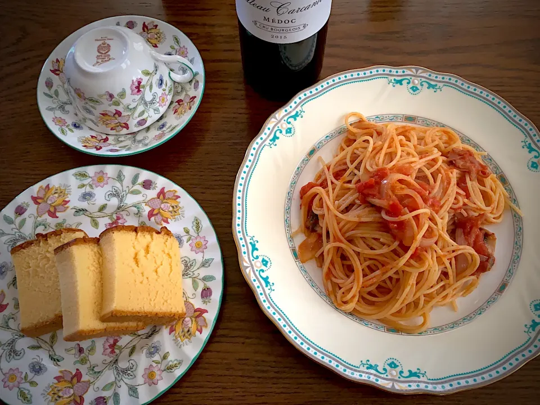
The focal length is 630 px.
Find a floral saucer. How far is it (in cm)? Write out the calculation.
Location: (112, 140)
Opposite edges: (44, 120), (202, 65)
Size in pixels = √((202 - 44)² + (120 - 65)²) = 167 px
Actual size ≈ 14.7 cm
Distance from the camera = focal length · actual size / size in pixels = 630 · 14.7 / 167 = 55.5 cm
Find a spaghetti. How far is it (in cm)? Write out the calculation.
Location: (400, 222)
Opposite edges: (358, 315), (442, 127)
Size in pixels = √((442 - 358)² + (315 - 127)²) = 206 px
Actual size ≈ 16.7 cm
Distance from the camera = focal length · actual size / size in pixels = 630 · 16.7 / 206 = 51.1 cm
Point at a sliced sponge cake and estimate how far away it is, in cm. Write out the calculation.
Location: (40, 280)
Opposite edges: (34, 336), (46, 233)
Size in pixels = √((46 - 34)² + (336 - 233)²) = 104 px
Actual size ≈ 8.0 cm
Distance from the camera = focal length · actual size / size in pixels = 630 · 8.0 / 104 = 48.5 cm
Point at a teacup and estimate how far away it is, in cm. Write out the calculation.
Location: (120, 80)
Opposite edges: (64, 65), (171, 93)
Size in pixels = √((171 - 64)² + (93 - 65)²) = 111 px
Actual size ≈ 9.0 cm
Distance from the camera = focal length · actual size / size in pixels = 630 · 9.0 / 111 = 51.1 cm
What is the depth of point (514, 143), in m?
0.522
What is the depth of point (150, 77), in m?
0.522
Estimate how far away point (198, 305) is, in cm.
49.1
